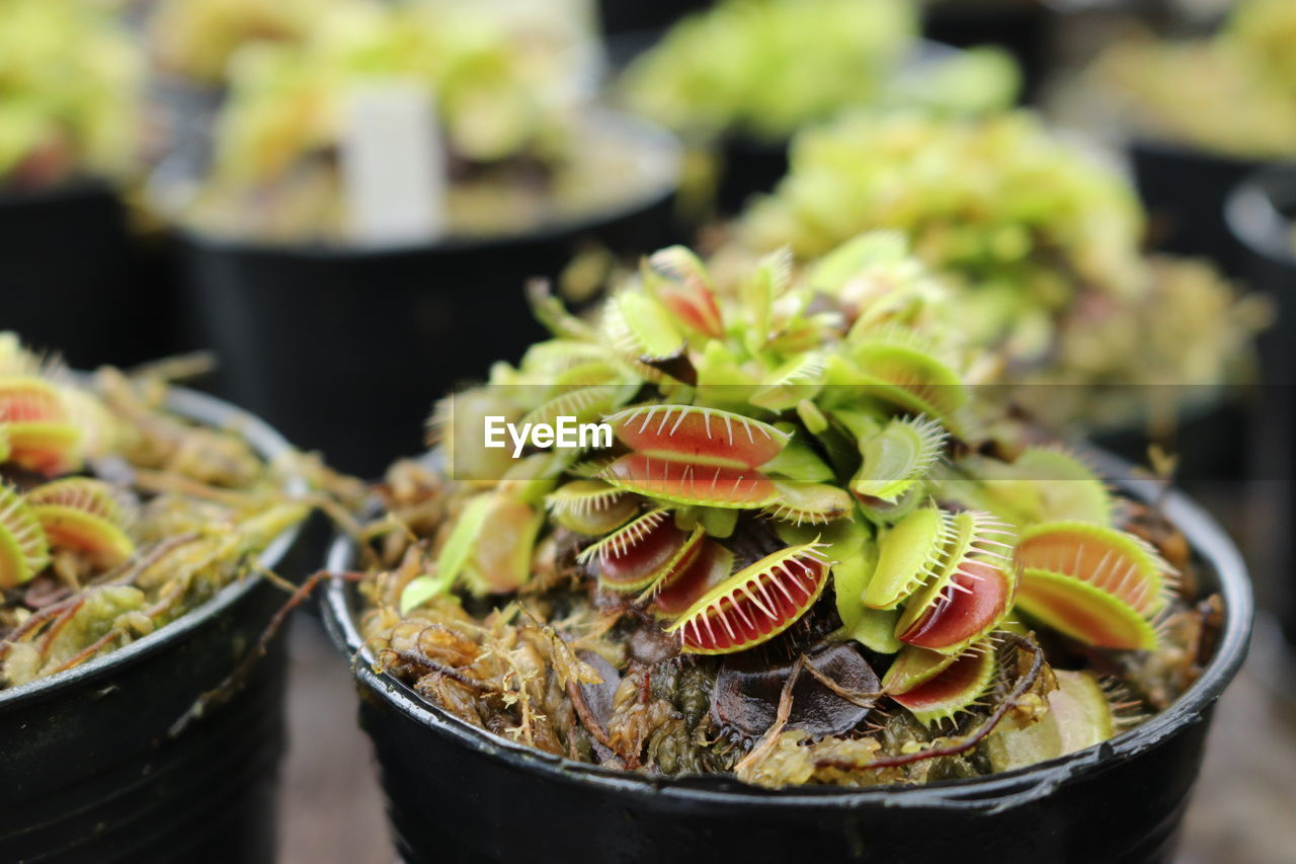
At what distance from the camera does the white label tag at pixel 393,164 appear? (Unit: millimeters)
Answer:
357 millimeters.
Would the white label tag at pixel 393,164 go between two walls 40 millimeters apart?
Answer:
Yes.
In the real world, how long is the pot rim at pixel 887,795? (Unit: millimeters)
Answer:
97 millimeters.
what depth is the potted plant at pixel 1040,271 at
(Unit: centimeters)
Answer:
35.2 centimeters.
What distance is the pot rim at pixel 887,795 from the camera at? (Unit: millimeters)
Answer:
198 millimeters.
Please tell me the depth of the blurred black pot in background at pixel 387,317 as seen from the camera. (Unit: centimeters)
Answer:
35.7 centimeters.
